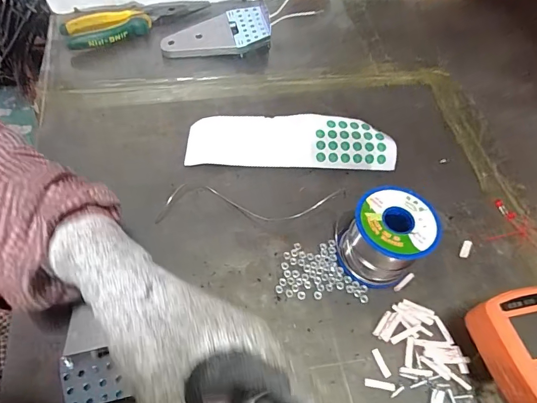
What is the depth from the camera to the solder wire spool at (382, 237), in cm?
32.8
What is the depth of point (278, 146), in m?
0.395
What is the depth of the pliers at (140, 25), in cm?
50.8
